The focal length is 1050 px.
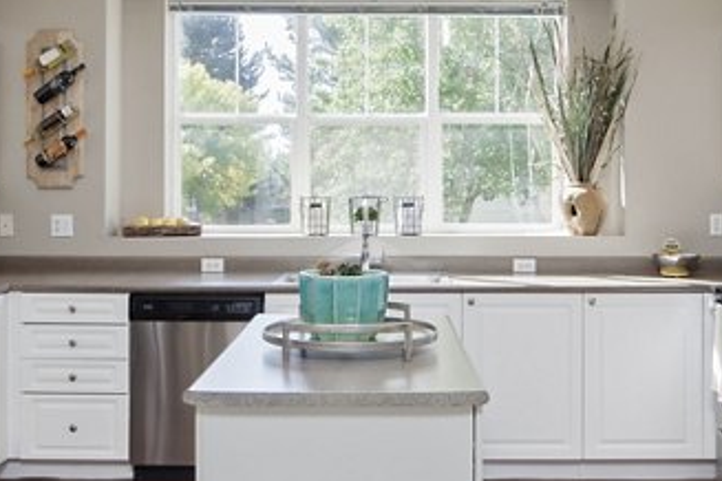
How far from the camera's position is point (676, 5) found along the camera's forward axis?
201 inches

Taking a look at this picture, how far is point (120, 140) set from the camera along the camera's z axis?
5.41 metres

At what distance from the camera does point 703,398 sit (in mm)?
4588

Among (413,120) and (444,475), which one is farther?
(413,120)

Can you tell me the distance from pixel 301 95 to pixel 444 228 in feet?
3.34

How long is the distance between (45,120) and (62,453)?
164 cm

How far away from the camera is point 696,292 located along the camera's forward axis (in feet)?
15.0

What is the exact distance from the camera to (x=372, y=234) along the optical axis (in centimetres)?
522

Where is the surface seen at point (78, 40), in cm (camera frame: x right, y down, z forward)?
(-139, -98, 522)

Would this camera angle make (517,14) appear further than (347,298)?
Yes

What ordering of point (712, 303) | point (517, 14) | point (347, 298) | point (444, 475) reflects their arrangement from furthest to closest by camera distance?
point (517, 14) > point (712, 303) > point (347, 298) > point (444, 475)

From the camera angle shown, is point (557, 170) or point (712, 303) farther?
point (557, 170)

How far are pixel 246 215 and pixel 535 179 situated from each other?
1524 mm

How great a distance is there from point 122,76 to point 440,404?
150 inches

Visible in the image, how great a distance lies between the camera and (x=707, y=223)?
16.8ft

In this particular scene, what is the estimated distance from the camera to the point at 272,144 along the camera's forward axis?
18.1 feet

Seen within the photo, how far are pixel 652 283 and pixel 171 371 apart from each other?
2173 mm

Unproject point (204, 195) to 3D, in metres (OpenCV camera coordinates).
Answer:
(-0.82, -0.24, 5.52)

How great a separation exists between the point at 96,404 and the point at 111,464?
0.28 meters

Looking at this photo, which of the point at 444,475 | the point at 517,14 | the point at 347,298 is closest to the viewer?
the point at 444,475

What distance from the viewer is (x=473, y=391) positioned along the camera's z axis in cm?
208

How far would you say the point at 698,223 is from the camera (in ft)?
16.9

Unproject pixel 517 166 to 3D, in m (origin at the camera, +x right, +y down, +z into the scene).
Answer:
(0.82, -0.39, 5.49)
